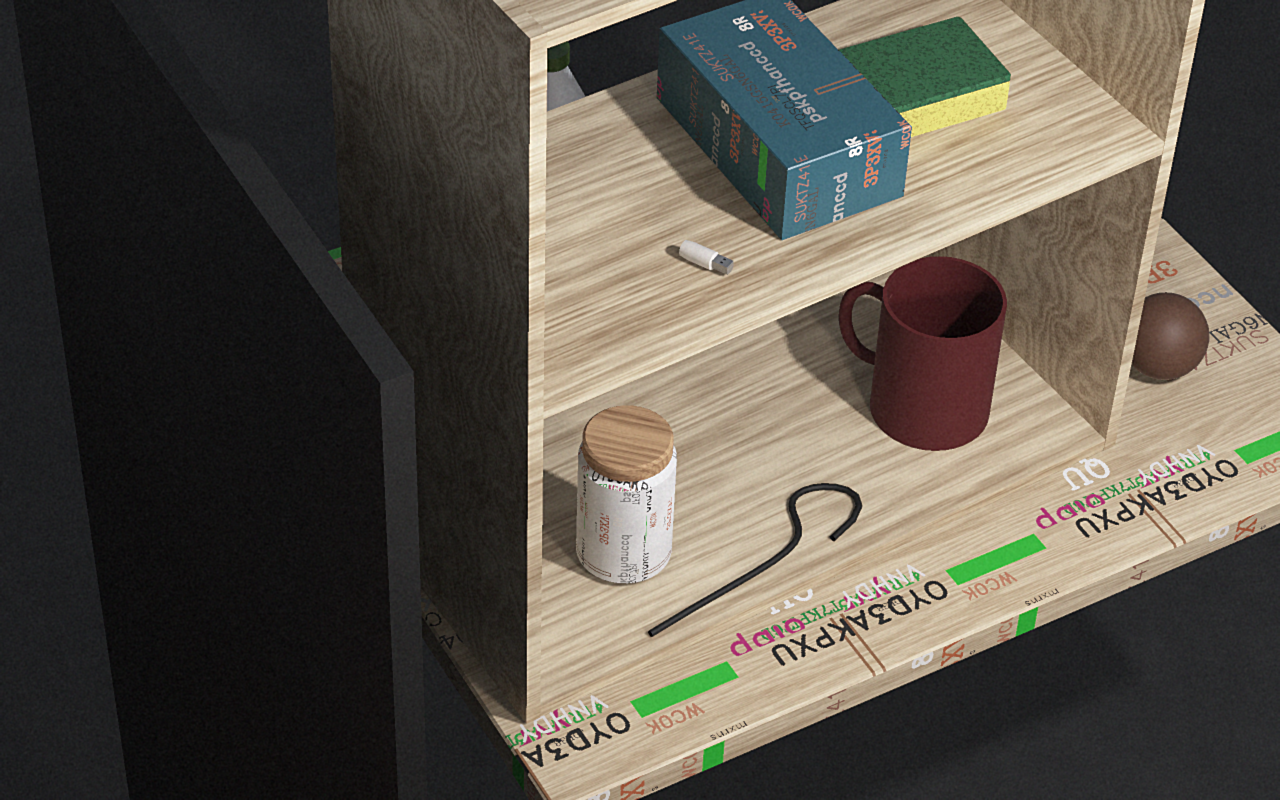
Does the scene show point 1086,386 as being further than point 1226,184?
No

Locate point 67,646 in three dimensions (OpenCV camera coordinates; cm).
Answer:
(-57.1, 24.6, 300.4)

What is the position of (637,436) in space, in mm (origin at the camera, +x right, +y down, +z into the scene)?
(-2, 25, 2063)

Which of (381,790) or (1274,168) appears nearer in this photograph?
(381,790)

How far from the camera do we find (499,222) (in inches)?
69.51

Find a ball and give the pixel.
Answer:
(1170, 337)

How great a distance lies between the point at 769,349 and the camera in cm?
230.1

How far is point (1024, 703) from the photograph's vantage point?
9.805ft

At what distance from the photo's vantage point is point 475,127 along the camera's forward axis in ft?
5.722

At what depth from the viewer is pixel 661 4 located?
167.6 centimetres

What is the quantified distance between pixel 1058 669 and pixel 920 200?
1132 millimetres

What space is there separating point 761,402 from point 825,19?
30.5cm

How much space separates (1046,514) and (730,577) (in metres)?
0.247

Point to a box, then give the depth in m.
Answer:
(782, 114), 1.952 m

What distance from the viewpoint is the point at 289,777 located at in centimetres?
212.9

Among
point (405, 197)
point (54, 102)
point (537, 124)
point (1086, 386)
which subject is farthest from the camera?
point (1086, 386)

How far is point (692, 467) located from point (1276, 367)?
1.549 feet

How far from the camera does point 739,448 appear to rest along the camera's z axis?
2.225 meters

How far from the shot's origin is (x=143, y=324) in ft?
6.777
